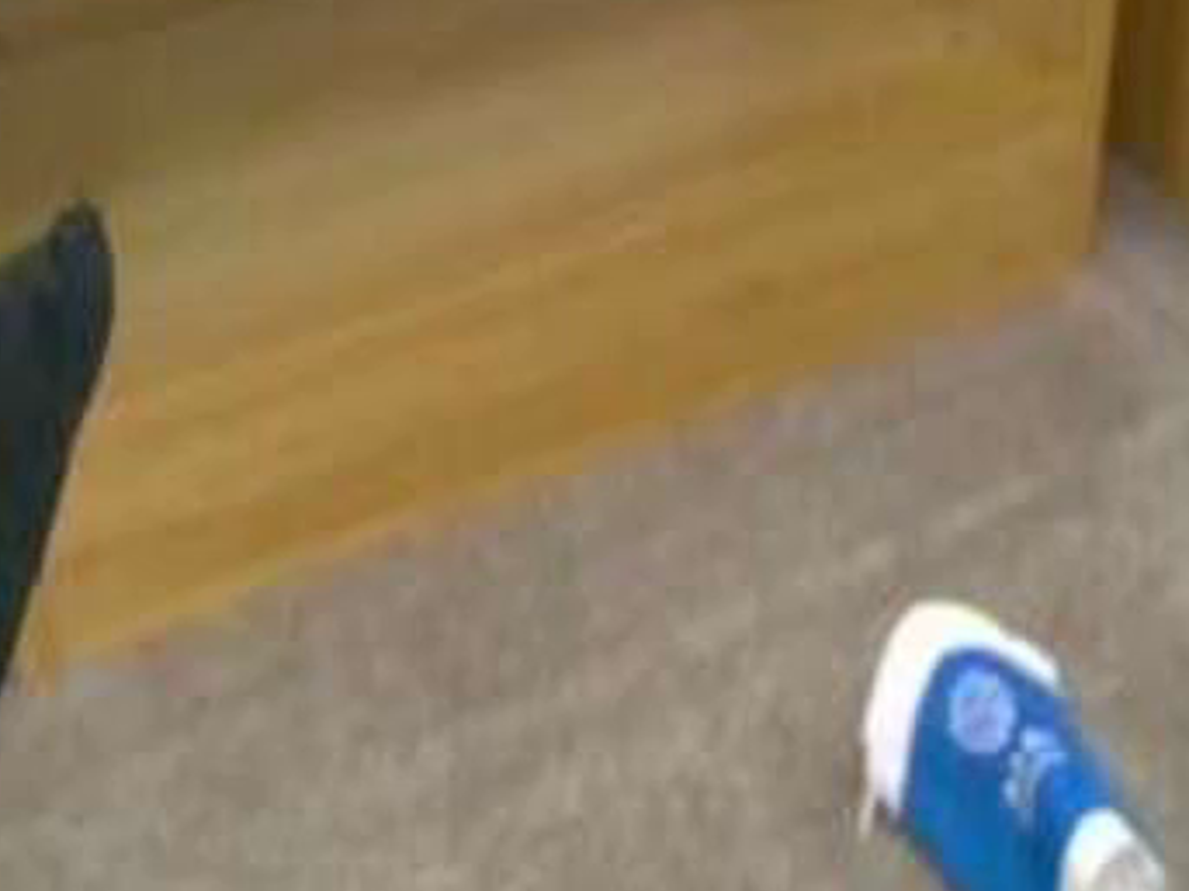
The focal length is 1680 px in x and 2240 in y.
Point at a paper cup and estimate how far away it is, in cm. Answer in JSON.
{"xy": [1020, 802], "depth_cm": 58.2}
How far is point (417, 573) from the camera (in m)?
0.755
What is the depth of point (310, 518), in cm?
74.4
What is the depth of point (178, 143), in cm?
83.5
